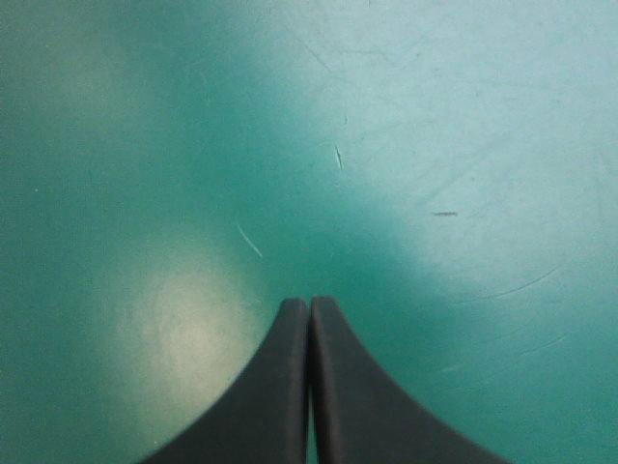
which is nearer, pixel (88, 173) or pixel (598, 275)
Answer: pixel (598, 275)
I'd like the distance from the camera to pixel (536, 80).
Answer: around 19.8 centimeters
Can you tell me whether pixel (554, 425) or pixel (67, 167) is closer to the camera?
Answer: pixel (554, 425)
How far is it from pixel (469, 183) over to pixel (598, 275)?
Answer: around 6.1 centimeters
